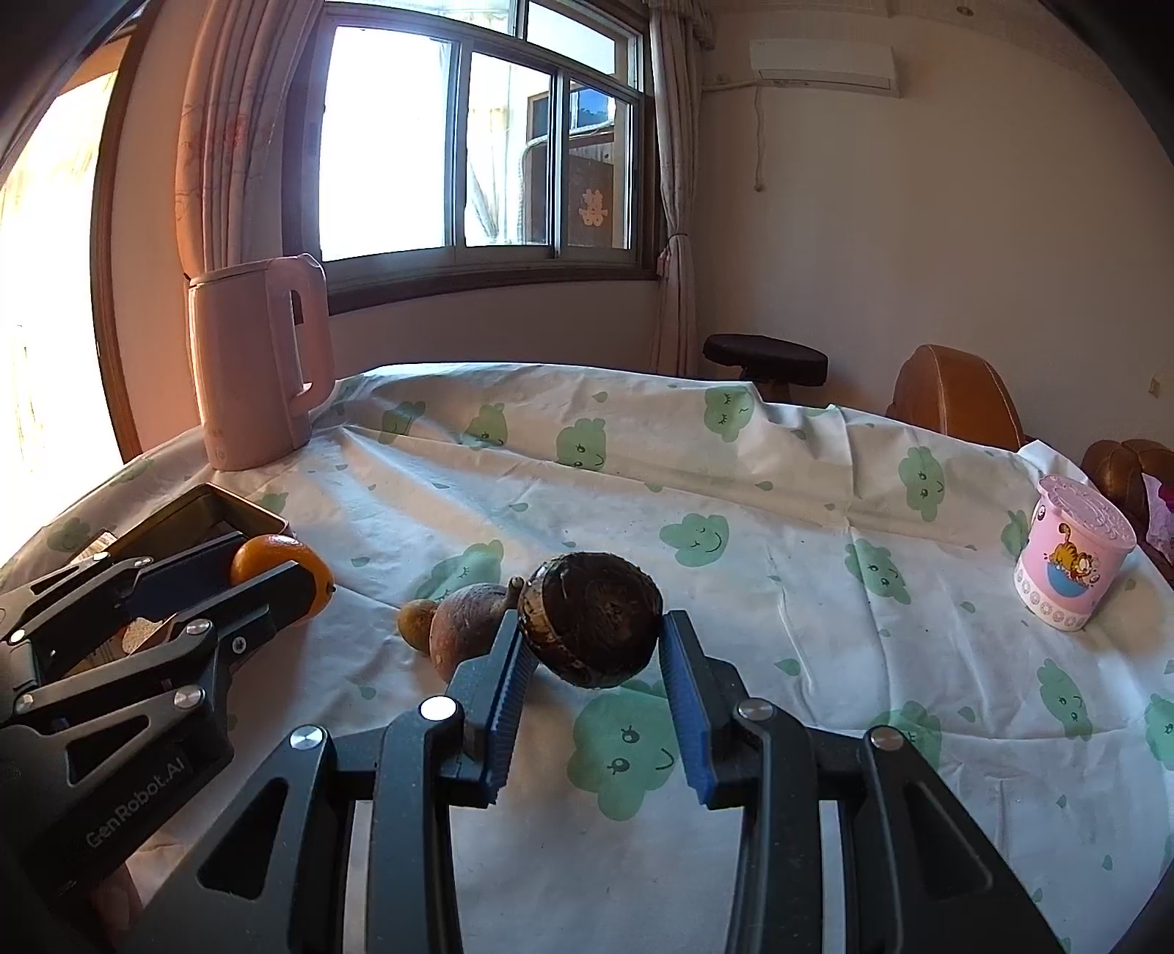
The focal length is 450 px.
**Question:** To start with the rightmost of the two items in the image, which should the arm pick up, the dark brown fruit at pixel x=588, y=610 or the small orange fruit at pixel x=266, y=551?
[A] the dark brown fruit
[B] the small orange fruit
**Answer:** A

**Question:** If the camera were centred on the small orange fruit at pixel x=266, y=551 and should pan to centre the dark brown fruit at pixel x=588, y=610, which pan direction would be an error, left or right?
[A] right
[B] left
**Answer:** B

